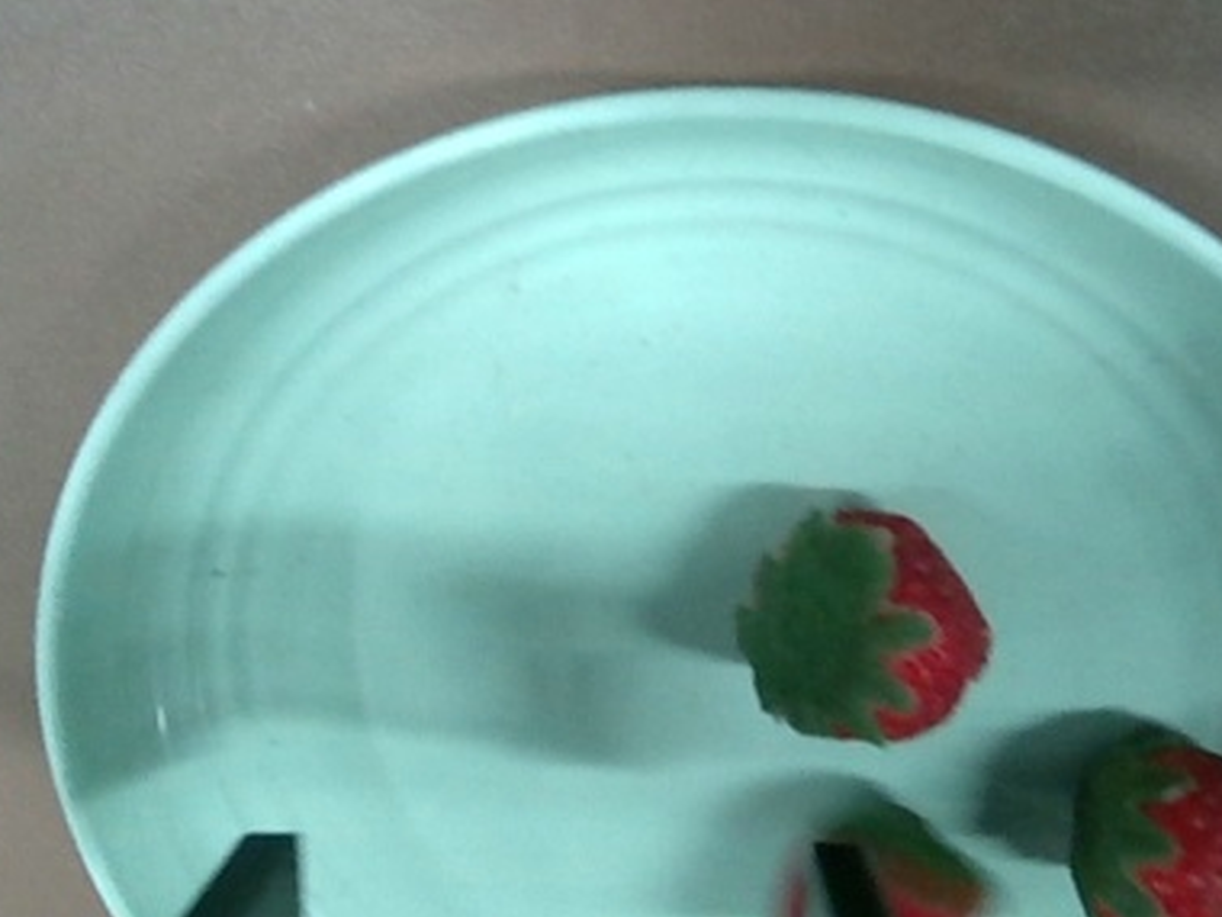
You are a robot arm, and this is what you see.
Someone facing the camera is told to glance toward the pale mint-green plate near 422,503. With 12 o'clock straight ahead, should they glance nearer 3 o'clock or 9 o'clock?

3 o'clock

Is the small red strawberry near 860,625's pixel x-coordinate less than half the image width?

no

